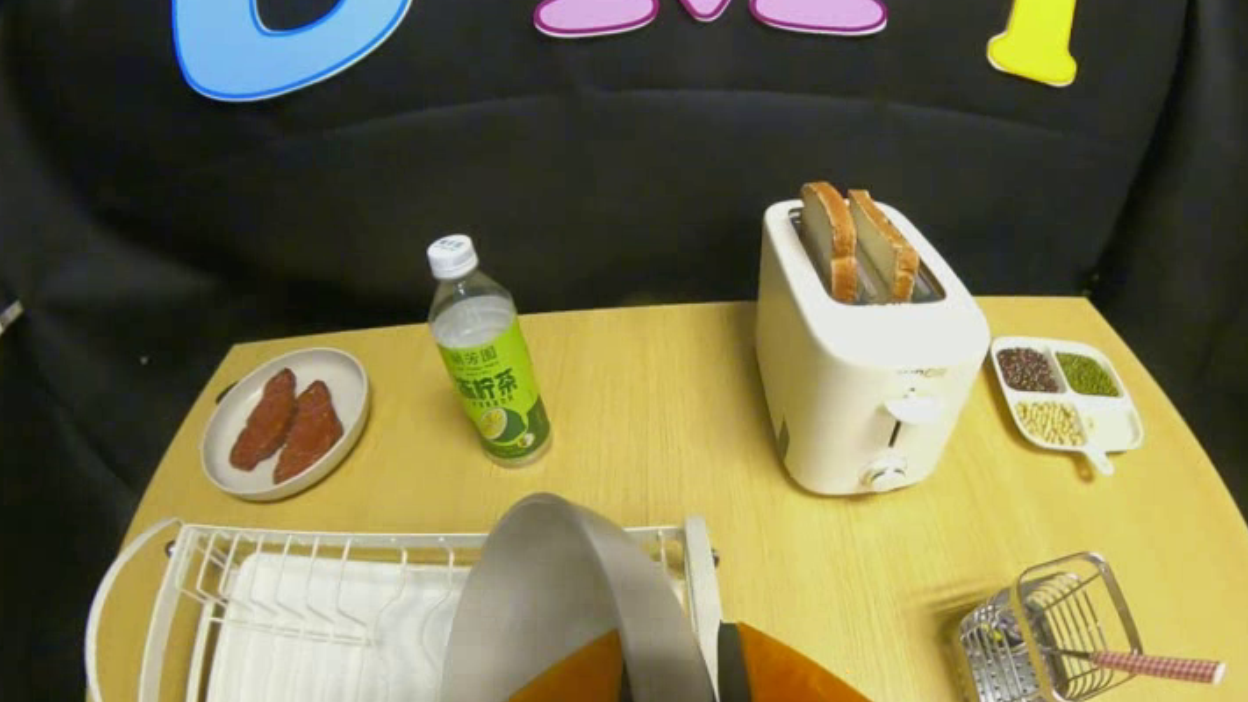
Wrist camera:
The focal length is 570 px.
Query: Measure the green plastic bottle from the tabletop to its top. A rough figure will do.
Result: 8 inches
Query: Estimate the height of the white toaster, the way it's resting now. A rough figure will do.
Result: 7 inches
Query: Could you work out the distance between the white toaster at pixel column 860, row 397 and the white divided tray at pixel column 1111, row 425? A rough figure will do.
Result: 13 inches
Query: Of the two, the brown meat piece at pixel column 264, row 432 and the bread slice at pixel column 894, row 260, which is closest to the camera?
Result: the bread slice
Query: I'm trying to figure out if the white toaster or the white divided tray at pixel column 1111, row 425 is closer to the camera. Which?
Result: the white toaster
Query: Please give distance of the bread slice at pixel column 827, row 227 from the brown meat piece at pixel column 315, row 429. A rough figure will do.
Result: 19 inches
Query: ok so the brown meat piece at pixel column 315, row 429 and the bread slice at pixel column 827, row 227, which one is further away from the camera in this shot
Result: the brown meat piece
